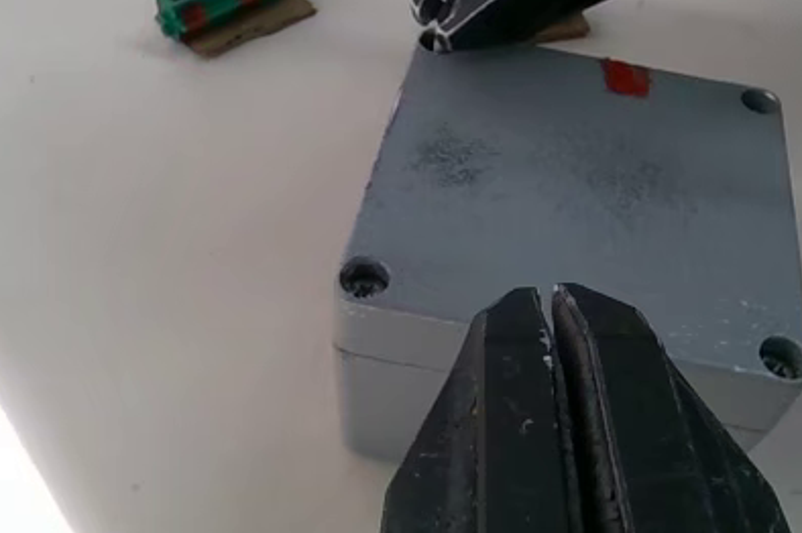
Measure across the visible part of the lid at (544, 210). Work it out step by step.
Real size ≈ 7.5 cm
Endpoints: (362, 202), (791, 221)
Size in the image = √((791 − 362)² + (221 − 202)²) = 429 px
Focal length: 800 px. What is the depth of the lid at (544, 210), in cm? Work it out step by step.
Depth = focal length × real size ÷ size in the image = 800 × 7.5 ÷ 429 = 14.0 cm
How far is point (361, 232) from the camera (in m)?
0.13
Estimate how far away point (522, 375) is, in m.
0.07
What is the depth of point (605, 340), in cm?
7.5
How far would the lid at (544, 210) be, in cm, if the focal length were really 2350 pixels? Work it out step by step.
Depth = focal length × real size ÷ size in the image = 2350 × 7.5 ÷ 429 = 41.1 cm
